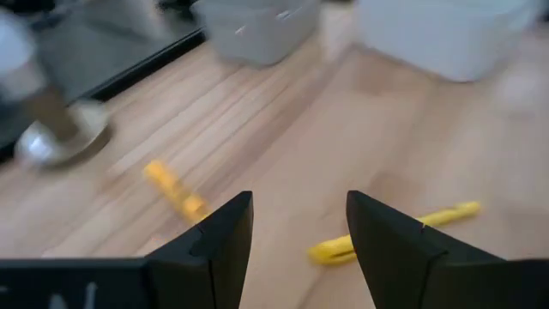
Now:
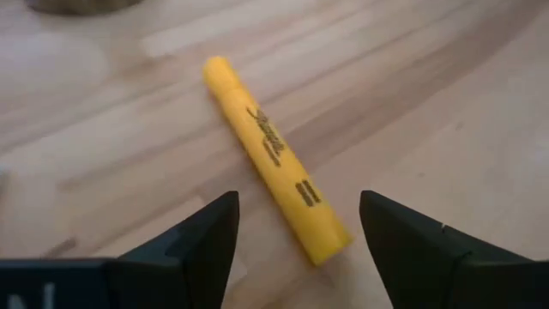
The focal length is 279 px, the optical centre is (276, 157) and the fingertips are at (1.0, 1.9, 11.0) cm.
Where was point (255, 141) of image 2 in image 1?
[178, 198]
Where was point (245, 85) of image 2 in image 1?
[171, 171]
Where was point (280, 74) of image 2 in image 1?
[192, 158]
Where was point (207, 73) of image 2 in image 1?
[148, 173]
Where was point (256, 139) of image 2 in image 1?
[179, 198]
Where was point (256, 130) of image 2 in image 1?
[179, 194]
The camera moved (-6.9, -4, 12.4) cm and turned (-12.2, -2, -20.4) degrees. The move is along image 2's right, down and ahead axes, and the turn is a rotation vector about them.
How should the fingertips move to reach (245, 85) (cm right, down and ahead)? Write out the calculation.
Match in image 1: (171, 171)
Lens distortion: small
Corrected for the turn = (171, 171) rotated by (12.2, 2, 20.4) degrees = (192, 76)
Parallax in x = 192 − 245 = -53 px
Pixels from centre = 192 − 276 = -84 px
Depth = (focal length × move right − pixels from centre × move ahead) ÷ parallax = (279 × (-6.9) − (-84) × 12.4) ÷ (-53) = (-1925.1 − (-1041.6)) ÷ (-53) = -883.5 ÷ (-53) = 16.7 cm
Right of the camera = (x − centre x) × depth ÷ focal length = (245 − 276) × 16.7 ÷ 279 = -1.9 cm
Down from the camera = (y − centre y) × depth ÷ focal length = (85 − 157) × 16.7 ÷ 279 = -4.3 cm
From the fingertips = (right, down, depth) − fingertips = (-1.9, -4.3, 16.7) − (1.0, 1.9, 11.0) = (-2.9, -6.2, 5.7) cm
Would the fingertips close on that exact spot? no
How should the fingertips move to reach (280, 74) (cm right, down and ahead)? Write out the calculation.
Match in image 1: (192, 158)
Lens distortion: small
Corrected for the turn = (192, 158) rotated by (12.2, 2, 20.4) degrees = (215, 71)
Parallax in x = 215 − 280 = -65 px
Pixels from centre = 215 − 276 = -61 px
Depth = (focal length × move right − pixels from centre × move ahead) ÷ parallax = (279 × (-6.9) − (-61) × 12.4) ÷ (-65) = (-1925.1 − (-756.4)) ÷ (-65) = -1168.7 ÷ (-65) = 18.0 cm
Right of the camera = (x − centre x) × depth ÷ focal length = (280 − 276) × 18.0 ÷ 279 = 0.3 cm
Down from the camera = (y − centre y) × depth ÷ focal length = (74 − 157) × 18.0 ÷ 279 = -5.4 cm
From the fingertips = (right, down, depth) − fingertips = (0.3, -5.4, 18.0) − (1.0, 1.9, 11.0) = (-0.7, -7.3, 7.0) cm
Would the fingertips close on that exact spot? no
